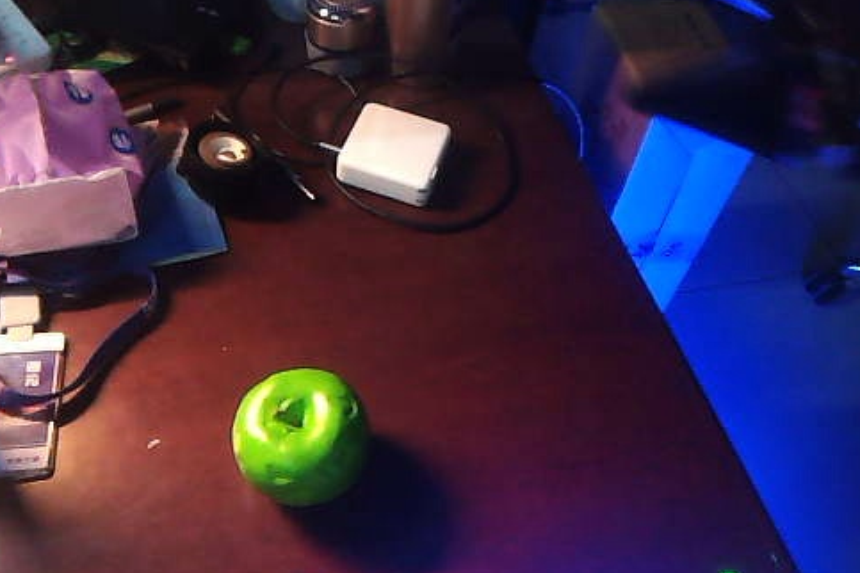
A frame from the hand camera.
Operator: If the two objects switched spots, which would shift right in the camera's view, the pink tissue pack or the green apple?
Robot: the pink tissue pack
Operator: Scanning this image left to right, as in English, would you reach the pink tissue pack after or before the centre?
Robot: before
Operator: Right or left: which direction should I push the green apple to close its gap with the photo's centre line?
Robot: right
